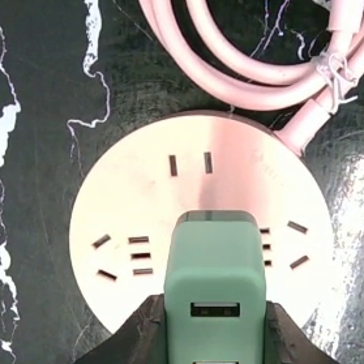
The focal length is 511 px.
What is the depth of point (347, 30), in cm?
17.7
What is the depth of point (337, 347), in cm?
23.3
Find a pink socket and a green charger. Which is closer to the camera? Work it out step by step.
Pink socket: pixel (131, 200), depth ≈ 18.7 cm
Green charger: pixel (214, 257), depth ≈ 13.4 cm
Comparison: 13.4 < 18.7
Answer: green charger
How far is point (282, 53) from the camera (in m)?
0.20
